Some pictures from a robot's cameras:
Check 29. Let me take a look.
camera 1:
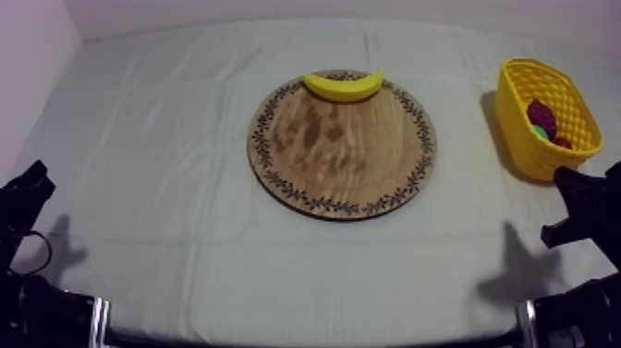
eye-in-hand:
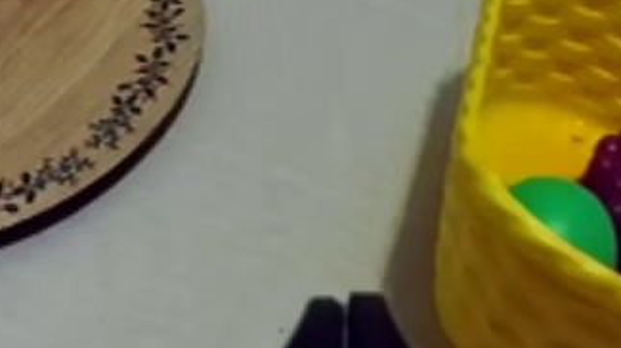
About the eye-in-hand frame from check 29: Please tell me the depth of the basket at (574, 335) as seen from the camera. 0.23m
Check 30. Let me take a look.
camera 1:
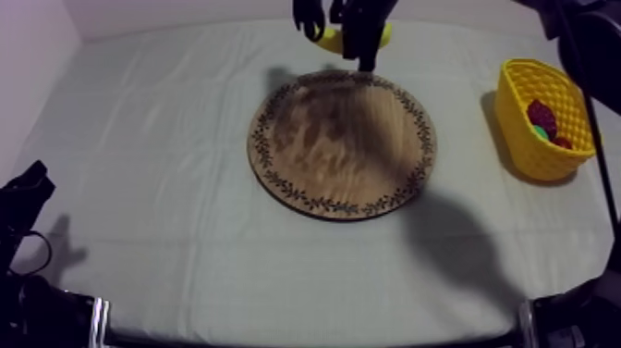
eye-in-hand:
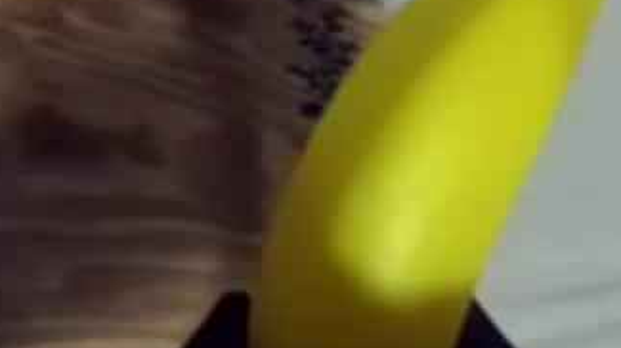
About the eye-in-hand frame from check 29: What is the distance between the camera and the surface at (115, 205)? 0.32m
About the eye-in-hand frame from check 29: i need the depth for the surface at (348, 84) 0.40m
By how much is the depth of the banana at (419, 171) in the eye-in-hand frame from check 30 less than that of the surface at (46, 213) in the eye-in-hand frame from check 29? 0.21m
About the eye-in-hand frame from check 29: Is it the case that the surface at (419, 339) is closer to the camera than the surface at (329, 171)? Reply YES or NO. YES
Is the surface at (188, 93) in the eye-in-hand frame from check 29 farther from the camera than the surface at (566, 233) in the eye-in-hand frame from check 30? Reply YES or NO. YES
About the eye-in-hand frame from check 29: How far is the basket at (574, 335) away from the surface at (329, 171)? 0.16m
